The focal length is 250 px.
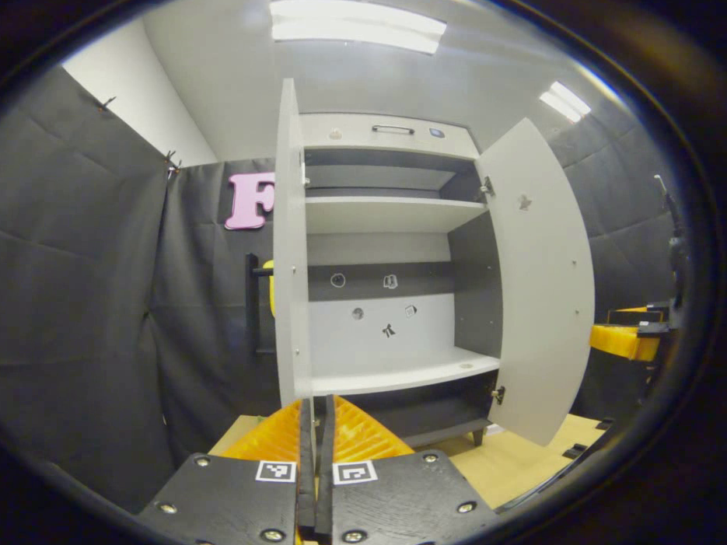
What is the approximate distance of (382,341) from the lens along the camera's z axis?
2.530ft

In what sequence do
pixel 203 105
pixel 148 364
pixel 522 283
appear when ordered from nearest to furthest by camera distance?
pixel 522 283
pixel 148 364
pixel 203 105

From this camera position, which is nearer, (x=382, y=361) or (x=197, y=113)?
(x=382, y=361)

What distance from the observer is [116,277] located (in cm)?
55.1

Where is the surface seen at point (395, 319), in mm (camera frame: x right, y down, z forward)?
(106, 169, 789)

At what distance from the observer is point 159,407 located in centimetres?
61.9

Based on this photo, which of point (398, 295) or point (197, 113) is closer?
point (398, 295)

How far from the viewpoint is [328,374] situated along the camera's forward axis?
0.606 meters

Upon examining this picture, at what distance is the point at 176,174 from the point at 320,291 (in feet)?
3.329

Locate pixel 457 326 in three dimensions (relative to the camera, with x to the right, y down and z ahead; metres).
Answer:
(0.336, 0.210, 0.812)

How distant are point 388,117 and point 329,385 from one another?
81.7cm

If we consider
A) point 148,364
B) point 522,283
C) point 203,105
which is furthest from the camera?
point 203,105

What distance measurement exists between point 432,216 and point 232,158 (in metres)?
2.732

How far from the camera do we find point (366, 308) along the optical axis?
768mm

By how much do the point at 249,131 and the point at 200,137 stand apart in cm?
50.3

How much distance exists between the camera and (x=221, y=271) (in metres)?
0.910

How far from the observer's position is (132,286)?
64.0 cm

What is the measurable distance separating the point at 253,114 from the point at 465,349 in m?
2.556

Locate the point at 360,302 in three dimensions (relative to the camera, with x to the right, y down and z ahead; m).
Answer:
(-0.008, 0.103, 0.765)

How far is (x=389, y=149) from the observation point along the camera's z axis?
0.567m

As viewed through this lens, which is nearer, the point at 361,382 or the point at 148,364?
the point at 361,382

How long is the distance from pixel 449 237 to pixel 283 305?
31.85 inches

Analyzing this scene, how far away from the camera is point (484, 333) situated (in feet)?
2.147
